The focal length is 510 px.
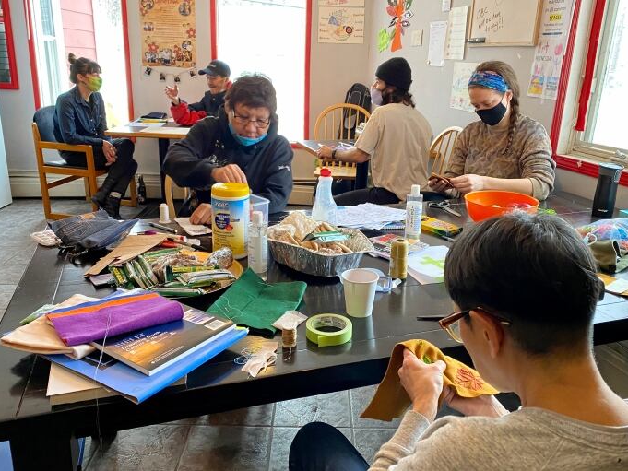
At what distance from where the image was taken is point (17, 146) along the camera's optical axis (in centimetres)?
464

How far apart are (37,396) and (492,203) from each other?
5.00 ft

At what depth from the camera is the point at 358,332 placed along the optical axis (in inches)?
42.7

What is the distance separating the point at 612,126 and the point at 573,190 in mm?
332

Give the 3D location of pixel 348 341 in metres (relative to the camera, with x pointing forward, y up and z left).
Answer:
(1.05, -0.22, -0.07)

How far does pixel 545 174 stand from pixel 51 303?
1.88 m

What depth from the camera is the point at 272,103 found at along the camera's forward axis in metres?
1.93

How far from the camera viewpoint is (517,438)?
0.61 m

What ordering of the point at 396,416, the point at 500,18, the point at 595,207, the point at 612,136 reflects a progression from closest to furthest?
the point at 396,416, the point at 595,207, the point at 612,136, the point at 500,18

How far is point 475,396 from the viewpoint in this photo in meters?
0.96

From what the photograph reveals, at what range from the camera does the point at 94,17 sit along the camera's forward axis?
15.2 ft

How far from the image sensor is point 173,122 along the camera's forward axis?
4481 mm

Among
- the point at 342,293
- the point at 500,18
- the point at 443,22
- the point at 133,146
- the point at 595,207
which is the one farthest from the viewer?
the point at 133,146

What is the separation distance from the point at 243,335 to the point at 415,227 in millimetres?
799

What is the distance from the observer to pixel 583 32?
2289mm

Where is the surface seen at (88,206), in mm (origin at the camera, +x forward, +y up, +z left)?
(4634, 266, 2038)

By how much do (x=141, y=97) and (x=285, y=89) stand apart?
4.39ft

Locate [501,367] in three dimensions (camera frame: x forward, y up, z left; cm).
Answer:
(71, -19, -27)

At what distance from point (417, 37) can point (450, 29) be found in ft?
1.75

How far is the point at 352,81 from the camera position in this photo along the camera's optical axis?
4879 millimetres

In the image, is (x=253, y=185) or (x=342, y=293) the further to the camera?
(x=253, y=185)

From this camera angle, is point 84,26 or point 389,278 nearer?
point 389,278

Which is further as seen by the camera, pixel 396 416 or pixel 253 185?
pixel 253 185
